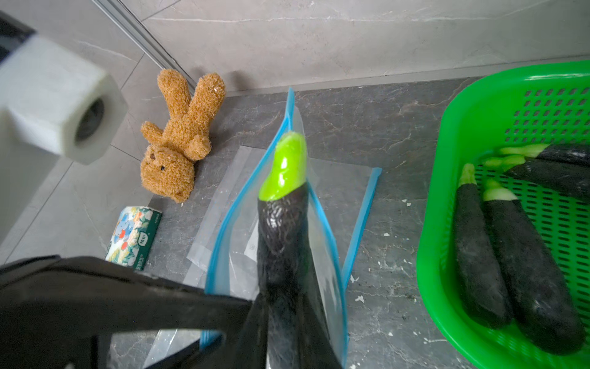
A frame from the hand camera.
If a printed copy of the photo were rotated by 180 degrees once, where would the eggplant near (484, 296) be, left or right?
left

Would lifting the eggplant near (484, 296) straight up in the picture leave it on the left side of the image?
no

